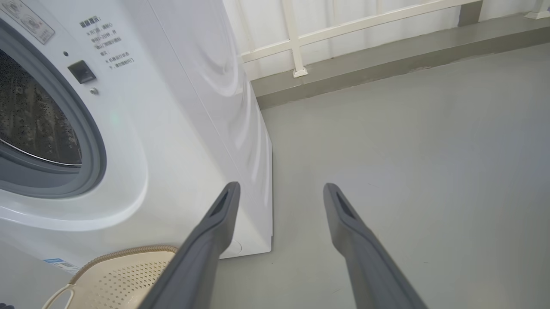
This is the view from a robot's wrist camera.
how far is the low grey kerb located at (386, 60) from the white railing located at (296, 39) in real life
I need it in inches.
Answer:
It's about 15.8 in.
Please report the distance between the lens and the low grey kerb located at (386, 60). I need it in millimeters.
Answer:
Its depth is about 904 mm.
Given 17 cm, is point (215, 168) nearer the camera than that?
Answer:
Nope.
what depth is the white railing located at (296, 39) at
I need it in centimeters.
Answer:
Estimated at 92.3 cm.
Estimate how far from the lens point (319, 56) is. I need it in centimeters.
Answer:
Somewhere near 109.4 cm.
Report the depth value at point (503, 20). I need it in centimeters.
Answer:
Its depth is about 86.7 cm.
